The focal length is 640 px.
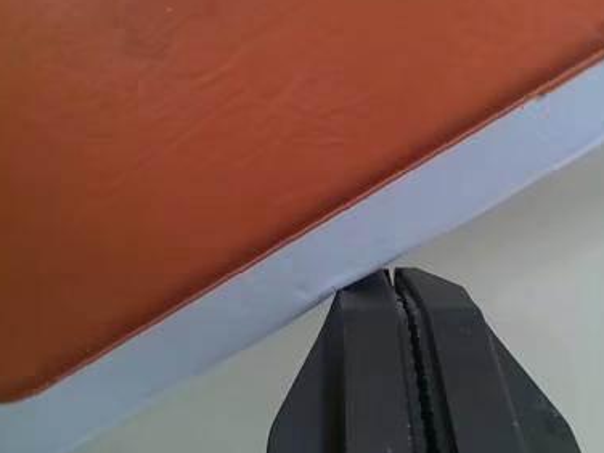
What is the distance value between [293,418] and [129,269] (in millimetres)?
41

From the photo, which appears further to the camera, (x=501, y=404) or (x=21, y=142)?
(x=21, y=142)

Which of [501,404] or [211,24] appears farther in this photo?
[211,24]

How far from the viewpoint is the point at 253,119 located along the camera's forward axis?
93 mm

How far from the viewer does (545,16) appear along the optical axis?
0.282ft

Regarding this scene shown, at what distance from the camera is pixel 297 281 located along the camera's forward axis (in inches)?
3.48

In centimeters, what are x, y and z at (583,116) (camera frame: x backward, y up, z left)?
(-8.2, 1.5, -3.7)

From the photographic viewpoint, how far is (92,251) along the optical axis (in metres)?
0.098

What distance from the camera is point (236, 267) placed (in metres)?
0.094

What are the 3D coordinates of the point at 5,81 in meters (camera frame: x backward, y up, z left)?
(-0.098, 0.022, 0.045)

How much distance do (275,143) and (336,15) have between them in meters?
0.020

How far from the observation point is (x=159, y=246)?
0.096 metres

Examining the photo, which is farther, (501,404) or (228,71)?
(228,71)

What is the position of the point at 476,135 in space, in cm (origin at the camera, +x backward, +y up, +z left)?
(-8.4, 1.2, -2.3)

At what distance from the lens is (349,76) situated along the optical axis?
9.1 centimetres

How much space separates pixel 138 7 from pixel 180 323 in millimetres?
47

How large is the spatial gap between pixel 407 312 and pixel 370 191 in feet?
0.058

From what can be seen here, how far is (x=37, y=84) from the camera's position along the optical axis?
0.320 feet

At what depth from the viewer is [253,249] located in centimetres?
9.4

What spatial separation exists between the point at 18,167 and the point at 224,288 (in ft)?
0.123

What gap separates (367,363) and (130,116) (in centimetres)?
5.2
